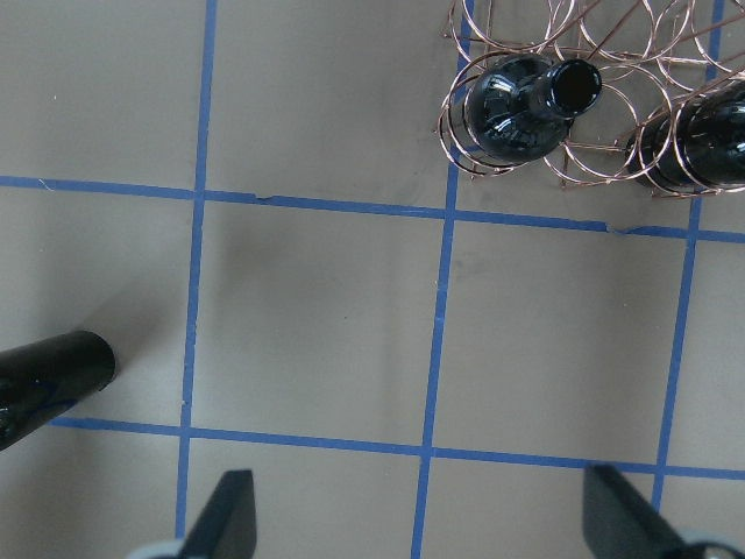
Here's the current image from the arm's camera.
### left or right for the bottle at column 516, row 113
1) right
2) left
1) right

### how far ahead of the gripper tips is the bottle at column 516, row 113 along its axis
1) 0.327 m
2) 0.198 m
2) 0.198 m

